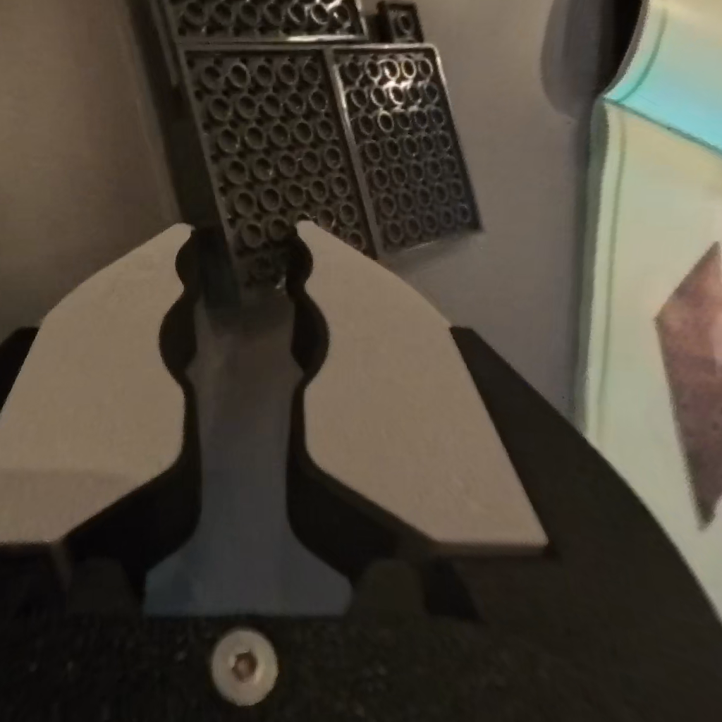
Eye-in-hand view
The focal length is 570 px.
[request] What's the camera's distance to point column 435, row 192?
[reply] It's about 18.1 cm away.
[request] What's the range from the camera to point column 118, row 328?
[reply] Somewhere near 8.8 cm.
[request] How much depth separates point column 338, row 384 from point column 454, row 266?
[reply] Roughly 10.9 cm farther from the camera.
[request] Please tell me the depth of point column 655, row 227 as seen from the camera.
[reply] Somewhere near 24.5 cm.
[request] what depth is point column 534, row 424 at
[reply] That's 8.6 cm.
